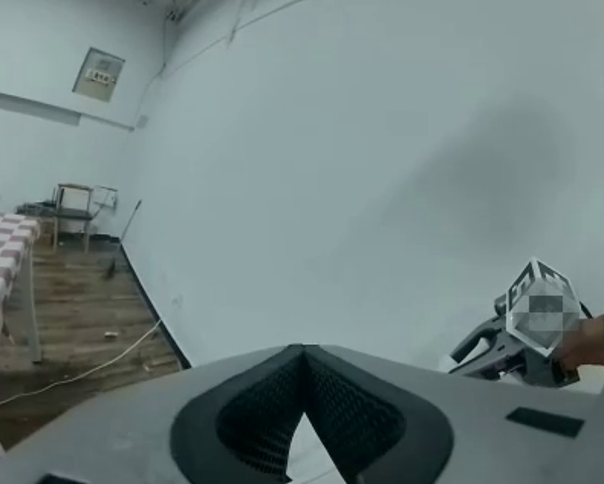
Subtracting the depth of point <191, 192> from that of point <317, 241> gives -0.53 metres.
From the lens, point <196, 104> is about 1.38 metres away.
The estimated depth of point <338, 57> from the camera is 0.72 metres.
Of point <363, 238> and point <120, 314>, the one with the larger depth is point <120, 314>.
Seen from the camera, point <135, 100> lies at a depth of 2.10 metres.
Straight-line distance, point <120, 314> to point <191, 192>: 1.05 metres.
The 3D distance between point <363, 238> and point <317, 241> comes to 0.15 metres.
